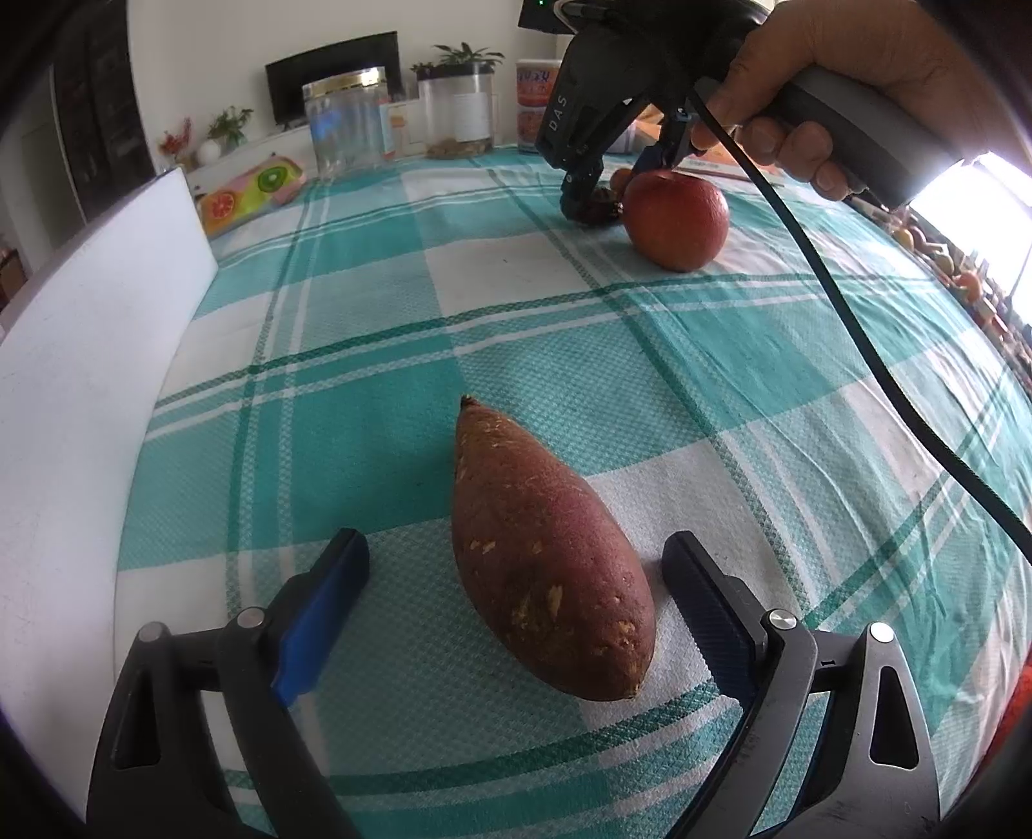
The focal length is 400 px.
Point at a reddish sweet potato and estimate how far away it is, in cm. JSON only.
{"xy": [549, 572], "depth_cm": 7.8}
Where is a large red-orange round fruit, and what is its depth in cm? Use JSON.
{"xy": [675, 217], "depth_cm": 18.0}
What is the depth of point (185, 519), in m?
0.116
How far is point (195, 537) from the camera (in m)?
0.112
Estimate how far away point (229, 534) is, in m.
0.114
